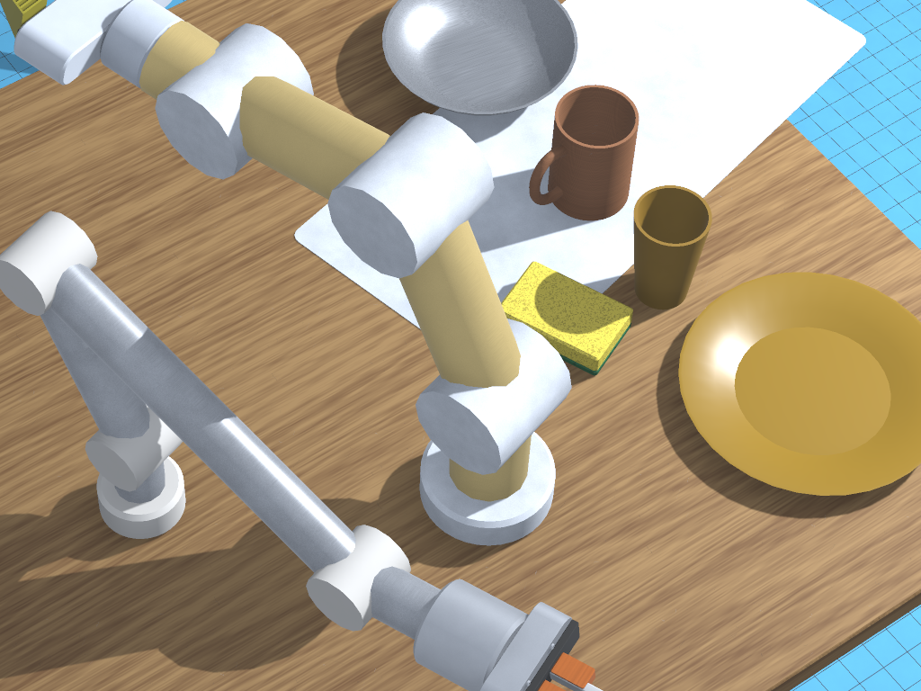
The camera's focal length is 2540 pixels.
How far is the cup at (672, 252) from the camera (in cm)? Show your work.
True size ≈ 11.2 cm
Edge pixels: (672, 185), (672, 307)
Size in pixels = 307 − 185 = 122 px
Distance = focal length × true size / size in pixels = 2540 × 11.2 / 122 = 233.2 cm
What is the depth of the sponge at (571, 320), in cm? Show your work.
True size ≈ 10.7 cm
Edge pixels: (510, 290), (618, 344)
Size in pixels = √((618 − 510)² + (344 − 290)²) = 121 px
Distance = focal length × true size / size in pixels = 2540 × 10.7 / 121 = 224.6 cm
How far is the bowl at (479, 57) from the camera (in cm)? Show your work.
True size ≈ 17.9 cm
Edge pixels: (386, 57), (576, 57)
Size in pixels = 576 − 386 = 190 px
Distance = focal length × true size / size in pixels = 2540 × 17.9 / 190 = 239.3 cm
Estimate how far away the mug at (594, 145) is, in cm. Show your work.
True size ≈ 12.3 cm
Edge pixels: (569, 215), (615, 89)
Size in pixels = √((615 − 569)² + (215 − 89)²) = 134 px
Distance = focal length × true size / size in pixels = 2540 × 12.3 / 134 = 233.1 cm
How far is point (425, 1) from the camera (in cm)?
244.3
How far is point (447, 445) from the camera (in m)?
2.036
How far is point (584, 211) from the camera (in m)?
2.312
